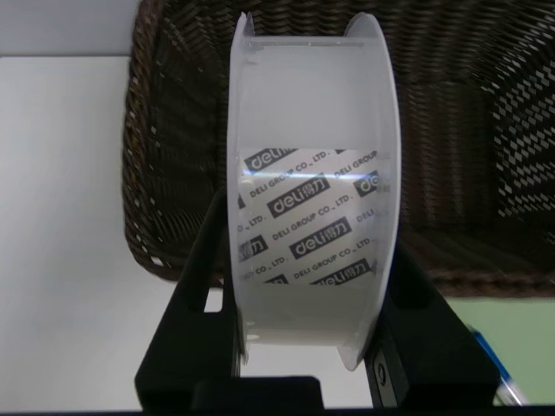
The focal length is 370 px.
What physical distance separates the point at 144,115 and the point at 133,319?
0.182 m

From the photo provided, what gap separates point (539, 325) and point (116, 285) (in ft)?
1.149

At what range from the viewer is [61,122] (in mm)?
352

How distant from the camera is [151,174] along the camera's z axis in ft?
0.790

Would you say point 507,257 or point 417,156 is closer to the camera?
point 507,257

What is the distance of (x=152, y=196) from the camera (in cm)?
23.9

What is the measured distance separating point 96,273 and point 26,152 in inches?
5.56

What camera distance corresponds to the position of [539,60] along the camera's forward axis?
10.82 inches

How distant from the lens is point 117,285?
0.324m

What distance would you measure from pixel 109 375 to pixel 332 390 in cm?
18.9

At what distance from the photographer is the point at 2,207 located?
0.343 m

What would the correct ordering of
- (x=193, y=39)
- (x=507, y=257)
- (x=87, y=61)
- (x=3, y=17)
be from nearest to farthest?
(x=507, y=257), (x=193, y=39), (x=3, y=17), (x=87, y=61)

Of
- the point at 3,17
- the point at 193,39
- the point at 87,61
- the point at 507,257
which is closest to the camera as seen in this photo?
the point at 507,257

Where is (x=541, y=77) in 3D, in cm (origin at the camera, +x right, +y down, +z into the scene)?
(19.0, -9.4, 27.4)

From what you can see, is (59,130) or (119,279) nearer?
(119,279)

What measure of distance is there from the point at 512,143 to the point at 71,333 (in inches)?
15.78

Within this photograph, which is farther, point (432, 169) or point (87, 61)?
point (87, 61)

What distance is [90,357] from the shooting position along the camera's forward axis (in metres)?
0.315

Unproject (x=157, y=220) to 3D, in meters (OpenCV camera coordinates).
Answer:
(-0.078, 0.008, 0.240)

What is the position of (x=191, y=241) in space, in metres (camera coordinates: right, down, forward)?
(-0.061, 0.024, 0.260)

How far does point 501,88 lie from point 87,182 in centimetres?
36.9

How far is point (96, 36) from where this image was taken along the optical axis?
330mm

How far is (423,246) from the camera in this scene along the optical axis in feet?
0.889
